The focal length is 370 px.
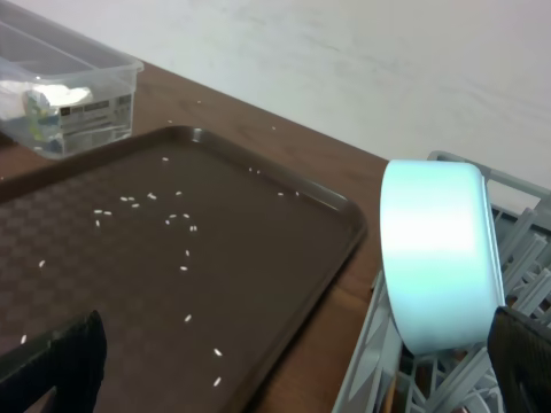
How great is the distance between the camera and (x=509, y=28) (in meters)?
0.46

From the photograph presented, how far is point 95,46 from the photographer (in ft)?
1.57

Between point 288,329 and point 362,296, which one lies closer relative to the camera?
point 288,329

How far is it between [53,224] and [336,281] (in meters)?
0.26

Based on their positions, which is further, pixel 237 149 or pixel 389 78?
pixel 389 78

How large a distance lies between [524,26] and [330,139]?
30.8 centimetres

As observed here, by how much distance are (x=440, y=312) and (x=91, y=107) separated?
40.1 centimetres

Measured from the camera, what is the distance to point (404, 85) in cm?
55.0

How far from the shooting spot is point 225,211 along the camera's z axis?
1.324 ft

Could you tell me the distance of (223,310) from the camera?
299 mm

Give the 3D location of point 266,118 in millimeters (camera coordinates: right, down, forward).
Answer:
(-14, -152, 647)

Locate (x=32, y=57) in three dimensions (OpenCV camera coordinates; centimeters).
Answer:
(-34.8, -21.4, 55.4)

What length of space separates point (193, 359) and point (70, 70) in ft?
1.46

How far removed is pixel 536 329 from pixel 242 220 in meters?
0.34

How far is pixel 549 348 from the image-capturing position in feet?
0.22

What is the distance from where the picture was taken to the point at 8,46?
1.876 ft

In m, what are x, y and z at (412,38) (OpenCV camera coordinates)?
(0.197, -0.241, 0.518)

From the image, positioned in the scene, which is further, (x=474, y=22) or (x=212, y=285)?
(x=474, y=22)

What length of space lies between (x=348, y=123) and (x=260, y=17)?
227mm

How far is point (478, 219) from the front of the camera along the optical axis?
0.559 ft

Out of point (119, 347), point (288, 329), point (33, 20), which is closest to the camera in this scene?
point (119, 347)

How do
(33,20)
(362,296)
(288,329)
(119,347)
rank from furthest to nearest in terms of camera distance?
(33,20) > (362,296) > (288,329) > (119,347)

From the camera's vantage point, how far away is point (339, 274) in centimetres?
36.1
